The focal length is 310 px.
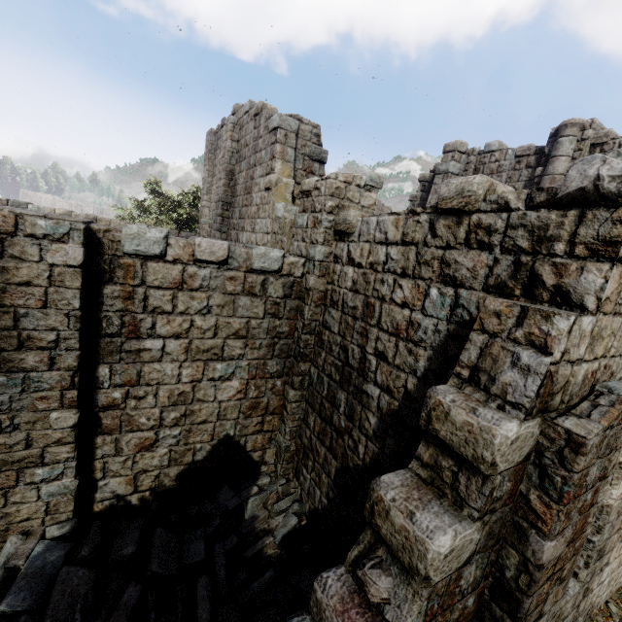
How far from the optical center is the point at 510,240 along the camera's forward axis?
3494 millimetres

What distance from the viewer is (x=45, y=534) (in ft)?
17.3

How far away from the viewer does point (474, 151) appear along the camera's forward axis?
45.5ft

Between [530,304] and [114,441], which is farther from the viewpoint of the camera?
[114,441]

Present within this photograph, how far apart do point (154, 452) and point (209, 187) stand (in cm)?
1600

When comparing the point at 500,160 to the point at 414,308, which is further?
the point at 500,160

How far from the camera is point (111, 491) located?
608cm

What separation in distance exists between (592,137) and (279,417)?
44.2ft

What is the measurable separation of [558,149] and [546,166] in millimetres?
585

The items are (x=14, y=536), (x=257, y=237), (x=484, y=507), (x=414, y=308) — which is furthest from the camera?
(x=257, y=237)

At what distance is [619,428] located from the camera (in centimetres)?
297

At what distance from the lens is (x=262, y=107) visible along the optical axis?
11.5m

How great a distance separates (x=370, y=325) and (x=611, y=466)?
3355 millimetres

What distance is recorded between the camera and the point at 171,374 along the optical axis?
20.0 ft

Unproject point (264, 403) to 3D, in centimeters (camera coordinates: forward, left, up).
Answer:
(730, 108, -218)

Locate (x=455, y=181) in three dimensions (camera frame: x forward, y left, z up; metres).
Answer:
(4.06, -1.89, 1.69)

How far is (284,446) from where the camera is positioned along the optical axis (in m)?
7.43

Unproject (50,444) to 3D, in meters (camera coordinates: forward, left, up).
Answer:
(5.07, 4.25, -2.18)

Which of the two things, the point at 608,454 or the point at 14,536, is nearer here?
the point at 608,454

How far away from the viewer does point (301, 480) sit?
24.0 ft

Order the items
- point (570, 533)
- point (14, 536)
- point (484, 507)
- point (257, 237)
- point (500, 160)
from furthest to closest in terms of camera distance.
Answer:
1. point (500, 160)
2. point (257, 237)
3. point (14, 536)
4. point (570, 533)
5. point (484, 507)

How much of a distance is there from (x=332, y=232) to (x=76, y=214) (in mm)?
15892

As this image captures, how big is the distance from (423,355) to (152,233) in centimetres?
480
